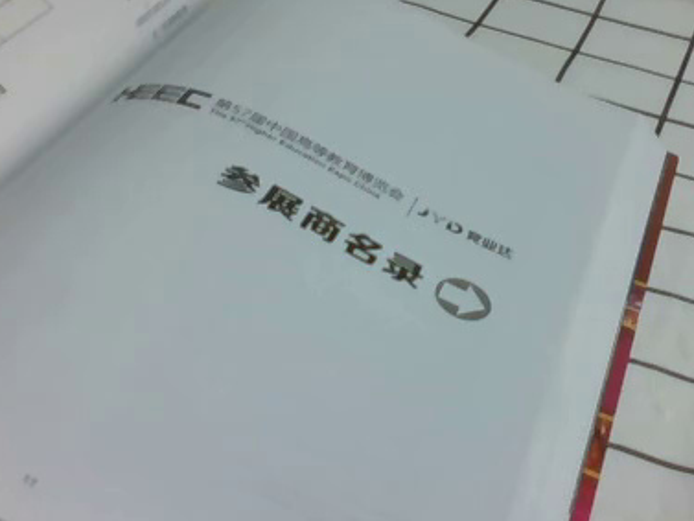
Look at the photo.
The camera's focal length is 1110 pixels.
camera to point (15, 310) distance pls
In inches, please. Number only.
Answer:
12.5
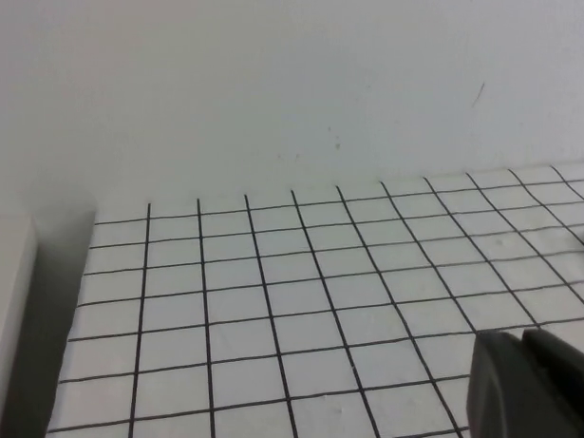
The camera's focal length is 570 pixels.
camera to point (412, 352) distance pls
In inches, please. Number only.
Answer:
18.0
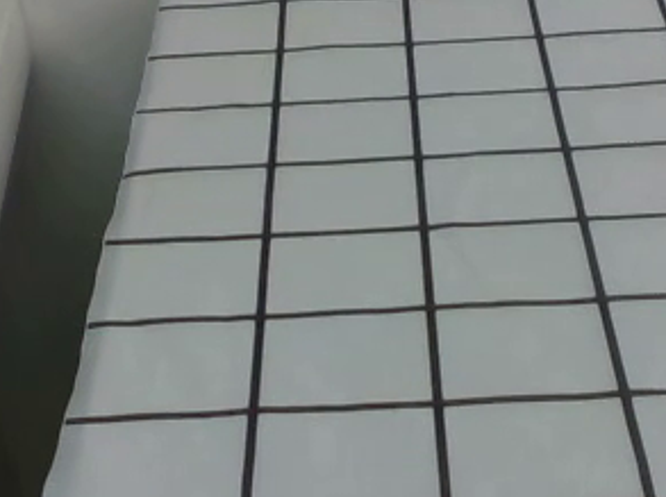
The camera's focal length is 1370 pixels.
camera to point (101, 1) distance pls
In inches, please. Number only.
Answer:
26.2
